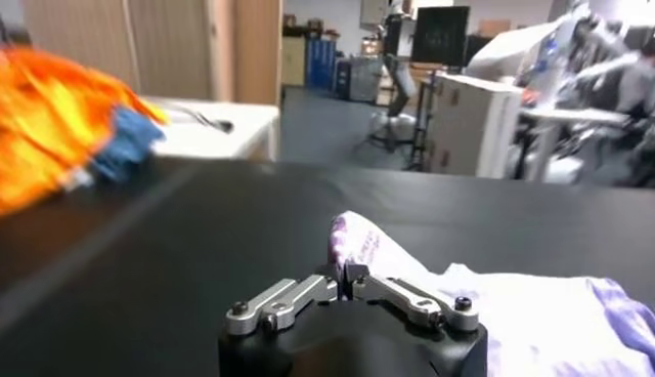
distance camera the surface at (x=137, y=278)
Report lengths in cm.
Estimated at 31.3 centimeters.
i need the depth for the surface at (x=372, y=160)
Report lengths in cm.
About 316.2 centimeters.
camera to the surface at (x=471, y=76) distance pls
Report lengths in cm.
Its depth is about 267.3 centimeters.
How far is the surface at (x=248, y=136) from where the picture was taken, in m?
Roughly 0.831 meters from the viewpoint.
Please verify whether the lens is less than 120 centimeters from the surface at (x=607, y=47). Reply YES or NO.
NO
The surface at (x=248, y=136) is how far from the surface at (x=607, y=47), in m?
Close to 2.531 meters.
